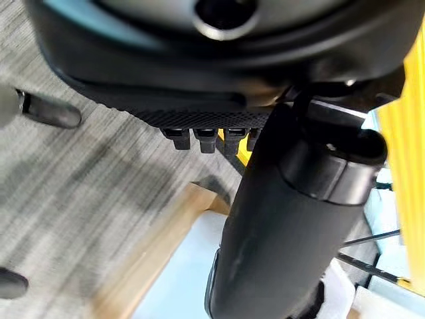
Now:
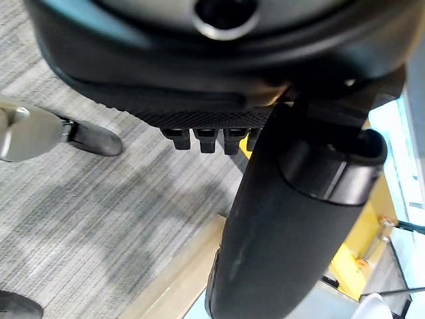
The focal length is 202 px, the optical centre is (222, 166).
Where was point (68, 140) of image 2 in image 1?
[23, 113]
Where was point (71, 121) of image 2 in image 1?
[23, 92]
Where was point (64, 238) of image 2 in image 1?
[35, 211]
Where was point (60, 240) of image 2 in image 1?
[30, 213]
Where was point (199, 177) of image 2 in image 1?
[168, 147]
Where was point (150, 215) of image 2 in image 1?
[120, 185]
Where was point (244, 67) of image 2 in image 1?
on the gripper
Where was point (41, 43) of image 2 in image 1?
on the gripper
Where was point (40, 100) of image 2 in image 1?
out of view
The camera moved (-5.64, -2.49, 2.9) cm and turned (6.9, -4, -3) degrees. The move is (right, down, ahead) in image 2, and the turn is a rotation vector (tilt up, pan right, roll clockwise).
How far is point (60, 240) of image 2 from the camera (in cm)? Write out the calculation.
Match in image 1: (30, 213)
Lens distortion: small
Corrected for the turn = (30, 213) rotated by (-6.9, 4, 3) degrees = (47, 226)
Parallax in y = 226 - 240 = -14 px
Pixels from centre = 226 - 166 = 60 px
Depth = (focal length · move down - pixels from centre · move ahead) / parallax = (202 · (-2.49) - 60 · 2.9) / (-14) = (-502.98 - 174) / (-14) = -676.98 / (-14) = 48.4 cm
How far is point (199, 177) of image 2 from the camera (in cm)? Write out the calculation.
Match in image 1: (168, 147)
Lens distortion: small
Corrected for the turn = (168, 147) rotated by (-6.9, 4, 3) degrees = (183, 169)
Parallax in x = 183 - 199 = -16 px
Pixels from centre = 183 - 222 = -39 px
Depth = (focal length · move right - pixels from centre · move ahead) / parallax = (202 · (-5.64) - (-39) · 2.9) / (-16) = (-1139.28 - (-113.1)) / (-16) = -1026.18 / (-16) = 64.1 cm
